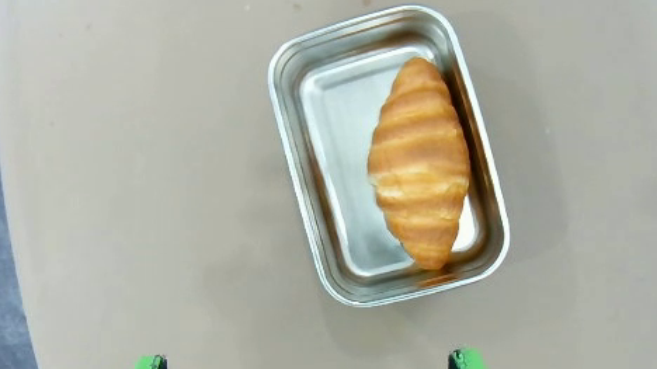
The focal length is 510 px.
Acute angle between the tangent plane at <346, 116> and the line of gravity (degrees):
89
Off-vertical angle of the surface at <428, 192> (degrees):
66
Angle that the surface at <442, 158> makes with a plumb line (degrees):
83
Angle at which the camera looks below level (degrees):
81
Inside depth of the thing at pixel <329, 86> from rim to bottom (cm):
5.4
